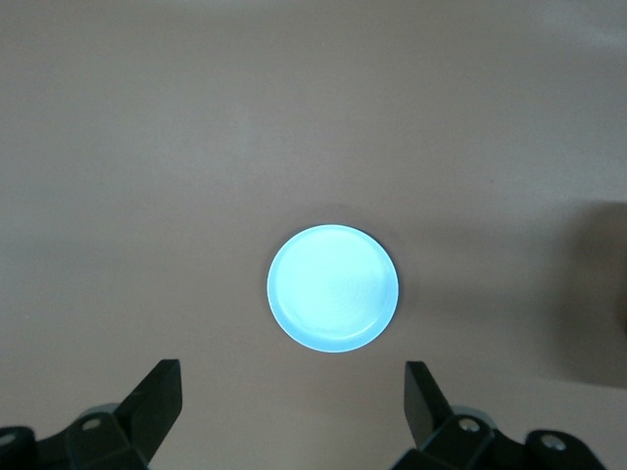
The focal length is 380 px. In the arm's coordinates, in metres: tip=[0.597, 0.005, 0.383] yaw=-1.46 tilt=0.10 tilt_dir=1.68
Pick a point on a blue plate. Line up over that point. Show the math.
Blue plate: pixel (331, 276)
Going straight down, the gripper lands at: (336, 258)
Offset right in the picture: about -0.007 m
Offset up in the picture: about -0.026 m
Picture right, in the arm's axes = (cos(yaw), sin(yaw)) = (cos(-1.46), sin(-1.46)) = (0.111, -0.994)
Picture up, in the arm's axes = (-sin(yaw), cos(yaw)) = (0.994, 0.111)
Move = offset right * picture right + offset up * picture up = -0.007 * (0.111, -0.994) + (-0.026) * (0.994, 0.111) = (-0.027, 0.004) m
New position = tip + move = (0.597, 0.005) + (-0.027, 0.004) = (0.570, 0.009) m
Distance to move = sqrt((-0.027)^2 + 0.004^2) = 0.027 m
Lined up before moving (within 0.02 m)? 0.027 >= 0.02, so no
